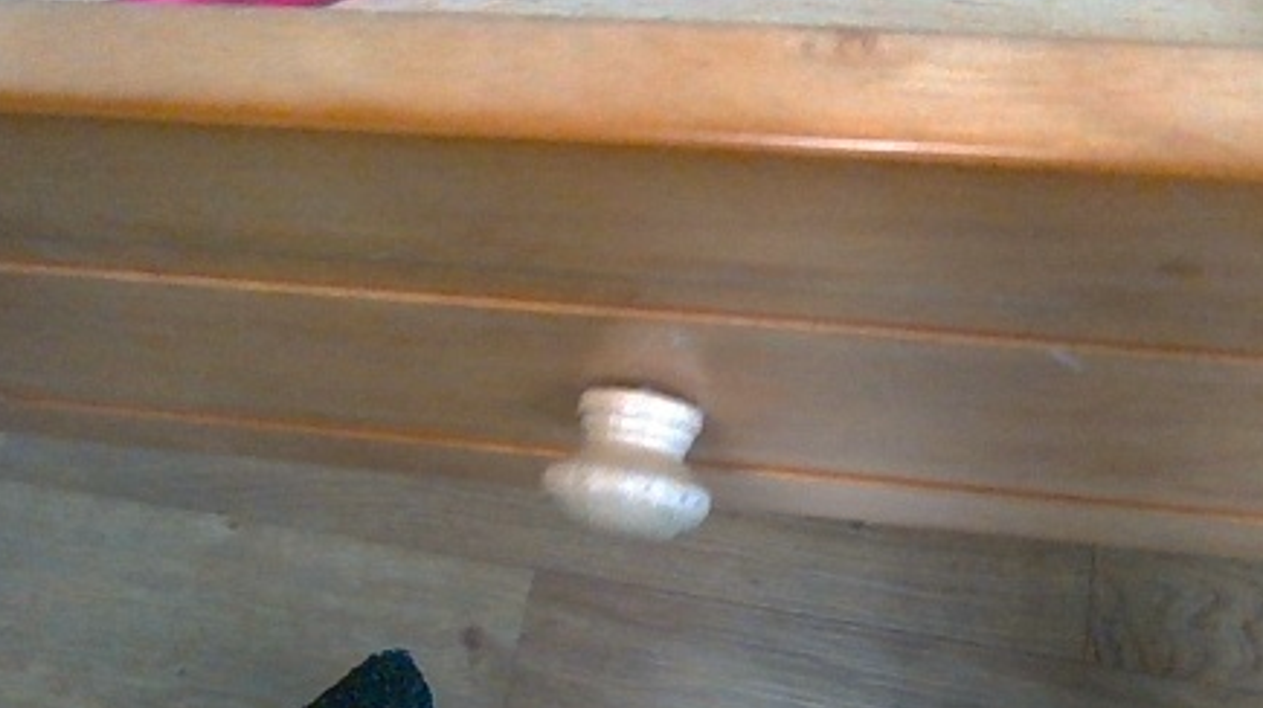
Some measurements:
Find the distance between the knob and the camera.
approximately 6.5 inches
Could you tell me whether the knob would fit into a gap 0.3 inches wide? Write 1 for yes and 0 for no.
0
